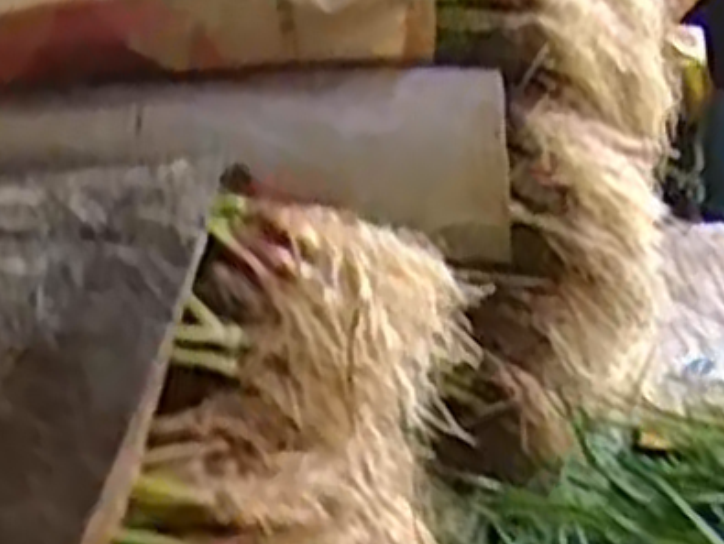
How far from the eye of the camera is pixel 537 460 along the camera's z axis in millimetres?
1136

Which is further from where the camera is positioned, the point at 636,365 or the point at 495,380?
the point at 636,365

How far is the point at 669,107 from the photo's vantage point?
1.229 meters

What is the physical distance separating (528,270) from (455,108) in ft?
0.488

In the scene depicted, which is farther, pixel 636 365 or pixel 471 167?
pixel 636 365

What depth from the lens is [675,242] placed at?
1748mm

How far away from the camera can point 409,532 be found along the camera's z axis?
95.8 centimetres

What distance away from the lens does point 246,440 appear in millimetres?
926

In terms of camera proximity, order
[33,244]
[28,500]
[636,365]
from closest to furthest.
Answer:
[28,500], [33,244], [636,365]

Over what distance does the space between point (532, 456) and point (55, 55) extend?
524mm

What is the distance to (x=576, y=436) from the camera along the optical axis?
1.131 m

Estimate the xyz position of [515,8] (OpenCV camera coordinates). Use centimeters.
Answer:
(12.9, -22.0, 113.7)

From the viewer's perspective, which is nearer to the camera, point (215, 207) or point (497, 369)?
point (215, 207)

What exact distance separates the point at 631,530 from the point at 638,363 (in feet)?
1.104

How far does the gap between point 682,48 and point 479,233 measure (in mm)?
1467

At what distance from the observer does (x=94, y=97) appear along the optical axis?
1200mm

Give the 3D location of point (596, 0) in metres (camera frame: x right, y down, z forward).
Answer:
(0.202, -0.234, 1.172)

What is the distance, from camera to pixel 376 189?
3.637 feet

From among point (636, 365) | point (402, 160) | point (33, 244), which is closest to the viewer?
point (33, 244)

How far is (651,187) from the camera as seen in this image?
1225 millimetres

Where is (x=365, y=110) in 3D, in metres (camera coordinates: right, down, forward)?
(0.003, -0.134, 1.137)

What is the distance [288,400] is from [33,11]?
43.4cm

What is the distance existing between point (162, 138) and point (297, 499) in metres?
0.391
